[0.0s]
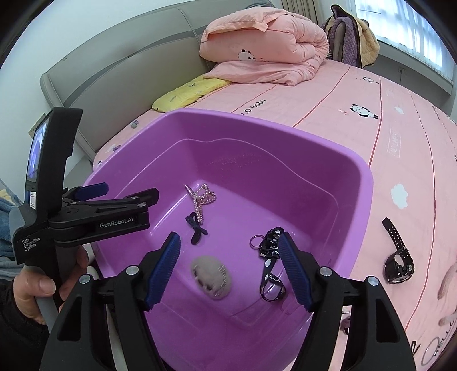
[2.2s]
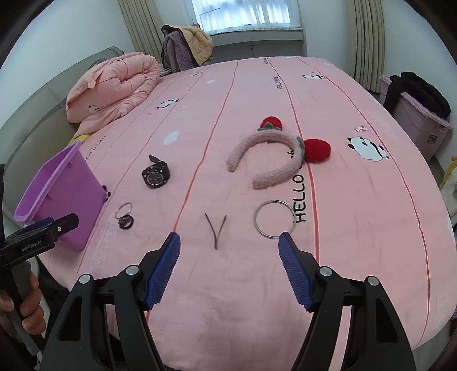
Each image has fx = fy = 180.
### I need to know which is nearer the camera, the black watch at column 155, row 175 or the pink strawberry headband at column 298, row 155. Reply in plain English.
The pink strawberry headband is nearer the lens.

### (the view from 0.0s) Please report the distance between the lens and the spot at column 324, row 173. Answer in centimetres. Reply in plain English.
The spot at column 324, row 173 sits about 19.1 centimeters away.

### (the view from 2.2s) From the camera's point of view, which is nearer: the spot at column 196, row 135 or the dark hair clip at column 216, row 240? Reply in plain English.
The nearer one is the dark hair clip at column 216, row 240.

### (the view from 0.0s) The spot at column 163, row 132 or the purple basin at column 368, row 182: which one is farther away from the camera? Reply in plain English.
I think the spot at column 163, row 132.

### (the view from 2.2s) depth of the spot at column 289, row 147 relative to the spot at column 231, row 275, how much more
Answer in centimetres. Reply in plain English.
Something like 13.5 centimeters.

